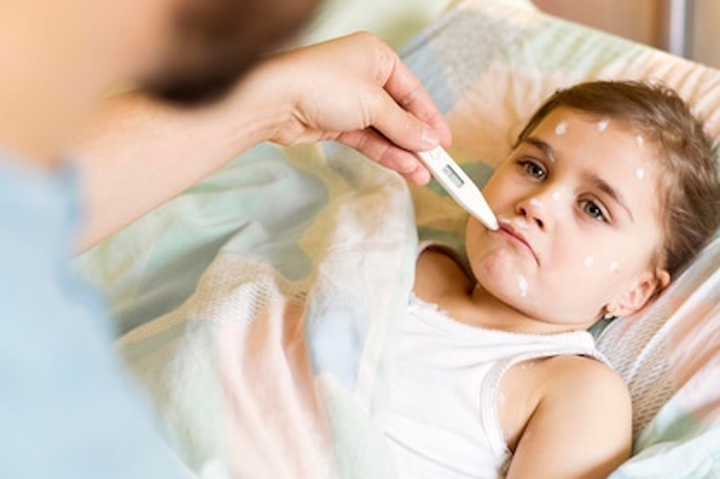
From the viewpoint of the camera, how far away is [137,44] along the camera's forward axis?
1.57 feet

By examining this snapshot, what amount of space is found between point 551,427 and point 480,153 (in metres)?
0.48

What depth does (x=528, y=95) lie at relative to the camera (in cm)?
169

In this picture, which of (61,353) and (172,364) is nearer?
(61,353)

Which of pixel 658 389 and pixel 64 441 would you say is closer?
pixel 64 441

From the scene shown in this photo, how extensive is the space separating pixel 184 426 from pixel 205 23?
31.2 inches

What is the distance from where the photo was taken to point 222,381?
1266 millimetres

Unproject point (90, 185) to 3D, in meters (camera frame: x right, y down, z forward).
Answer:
(-0.24, -0.05, 1.16)

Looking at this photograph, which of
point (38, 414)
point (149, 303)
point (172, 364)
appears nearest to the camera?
point (38, 414)

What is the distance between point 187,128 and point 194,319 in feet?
0.69

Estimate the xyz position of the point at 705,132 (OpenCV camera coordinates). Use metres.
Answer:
(0.41, -0.13, 1.56)

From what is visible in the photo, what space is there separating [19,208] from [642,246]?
3.39 feet

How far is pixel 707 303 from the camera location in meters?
1.39

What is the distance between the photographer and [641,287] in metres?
1.43

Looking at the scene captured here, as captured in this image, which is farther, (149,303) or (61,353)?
(149,303)

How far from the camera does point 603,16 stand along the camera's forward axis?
2279 millimetres

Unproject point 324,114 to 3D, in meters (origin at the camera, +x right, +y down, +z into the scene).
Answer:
(-0.04, -0.13, 1.32)

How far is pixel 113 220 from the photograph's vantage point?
1.18m

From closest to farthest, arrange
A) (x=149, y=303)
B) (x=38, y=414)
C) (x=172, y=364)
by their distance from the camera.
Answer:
(x=38, y=414)
(x=172, y=364)
(x=149, y=303)

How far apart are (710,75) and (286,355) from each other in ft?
2.29

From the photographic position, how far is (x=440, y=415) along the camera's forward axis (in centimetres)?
132

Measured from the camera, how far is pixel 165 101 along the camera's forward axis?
51 centimetres

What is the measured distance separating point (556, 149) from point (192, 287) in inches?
17.4
